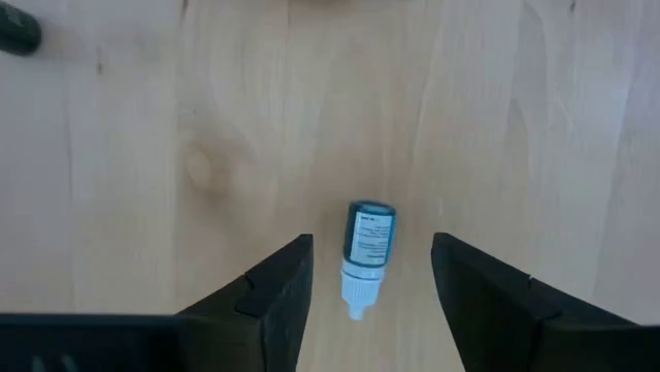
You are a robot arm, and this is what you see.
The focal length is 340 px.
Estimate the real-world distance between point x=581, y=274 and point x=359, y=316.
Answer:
Somewhere around 0.102 metres.
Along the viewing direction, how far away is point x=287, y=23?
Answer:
0.139 metres, roughly.
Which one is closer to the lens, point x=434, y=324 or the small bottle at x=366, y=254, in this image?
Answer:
The small bottle at x=366, y=254 is nearer.
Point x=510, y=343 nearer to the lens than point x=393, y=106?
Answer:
yes
